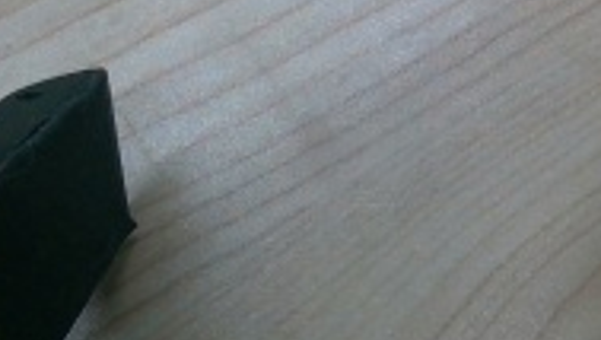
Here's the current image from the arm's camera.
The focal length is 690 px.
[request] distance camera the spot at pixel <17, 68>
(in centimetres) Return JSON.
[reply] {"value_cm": 11.3}
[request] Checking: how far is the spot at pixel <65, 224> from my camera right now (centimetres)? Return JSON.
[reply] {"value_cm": 8.0}
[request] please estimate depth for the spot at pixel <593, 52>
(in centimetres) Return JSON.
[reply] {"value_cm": 10.6}
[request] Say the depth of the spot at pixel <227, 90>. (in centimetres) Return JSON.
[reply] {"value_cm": 10.9}
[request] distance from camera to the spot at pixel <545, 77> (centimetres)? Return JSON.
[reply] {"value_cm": 10.5}
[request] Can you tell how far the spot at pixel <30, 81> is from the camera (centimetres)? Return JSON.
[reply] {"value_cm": 11.2}
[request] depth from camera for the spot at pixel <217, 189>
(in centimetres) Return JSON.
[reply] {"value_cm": 10.3}
